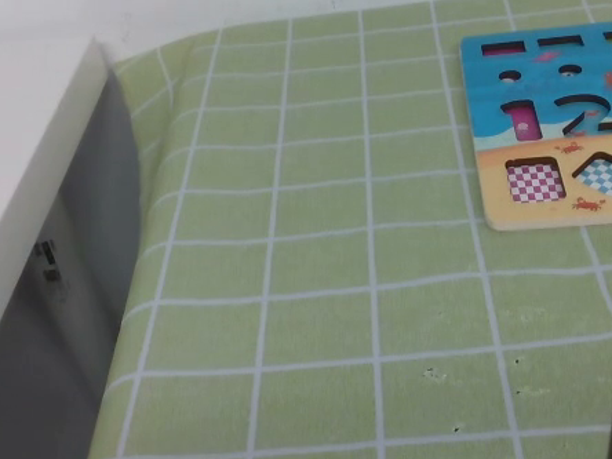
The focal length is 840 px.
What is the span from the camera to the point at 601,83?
0.47m

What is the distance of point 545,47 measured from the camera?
20.39 inches

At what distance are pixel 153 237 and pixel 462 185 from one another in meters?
0.16

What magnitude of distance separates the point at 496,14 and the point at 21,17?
0.35 meters

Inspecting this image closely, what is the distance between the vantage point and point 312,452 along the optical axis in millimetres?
315

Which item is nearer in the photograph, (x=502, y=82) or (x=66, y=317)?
(x=502, y=82)

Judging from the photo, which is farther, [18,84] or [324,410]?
[18,84]

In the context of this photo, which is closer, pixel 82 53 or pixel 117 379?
pixel 117 379

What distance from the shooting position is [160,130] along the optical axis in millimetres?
642

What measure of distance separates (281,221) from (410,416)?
0.475ft

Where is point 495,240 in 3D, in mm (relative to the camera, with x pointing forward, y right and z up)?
(388, 89, -5)

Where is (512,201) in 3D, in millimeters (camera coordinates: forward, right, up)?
(403, 100, 13)

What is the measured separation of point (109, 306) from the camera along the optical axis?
31.88 inches

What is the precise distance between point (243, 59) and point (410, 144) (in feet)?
0.55

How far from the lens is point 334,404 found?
330 mm

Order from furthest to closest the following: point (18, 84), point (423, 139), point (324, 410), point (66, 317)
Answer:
point (66, 317), point (18, 84), point (423, 139), point (324, 410)

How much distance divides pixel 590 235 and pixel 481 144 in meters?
0.09

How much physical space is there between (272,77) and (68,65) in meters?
0.15

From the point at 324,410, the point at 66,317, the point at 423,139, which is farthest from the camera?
the point at 66,317

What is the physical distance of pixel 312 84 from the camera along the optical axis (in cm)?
53.9

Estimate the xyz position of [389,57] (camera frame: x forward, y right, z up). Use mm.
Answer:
(553, 55, 114)

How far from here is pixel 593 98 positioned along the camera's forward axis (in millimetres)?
462

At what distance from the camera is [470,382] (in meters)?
0.33
